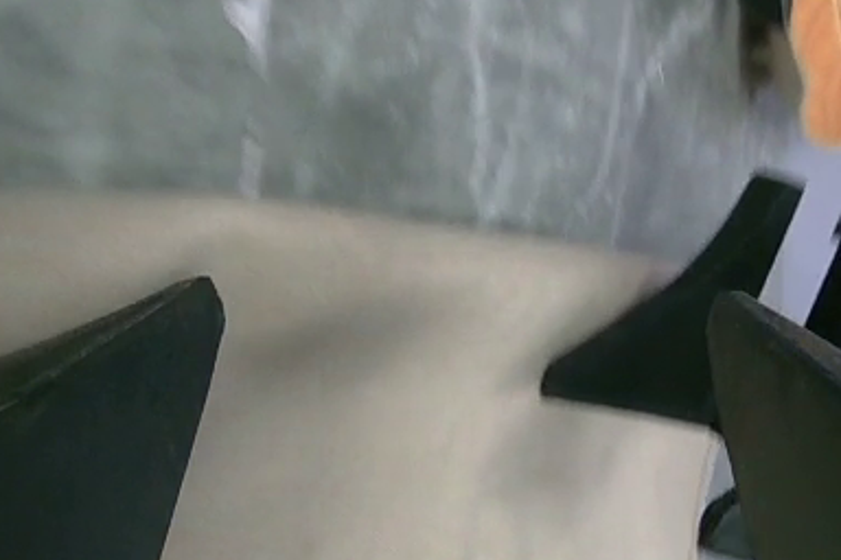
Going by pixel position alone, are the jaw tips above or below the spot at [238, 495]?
above
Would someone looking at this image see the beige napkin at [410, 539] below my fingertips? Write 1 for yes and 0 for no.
1
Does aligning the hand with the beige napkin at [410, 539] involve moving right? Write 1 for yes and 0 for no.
0
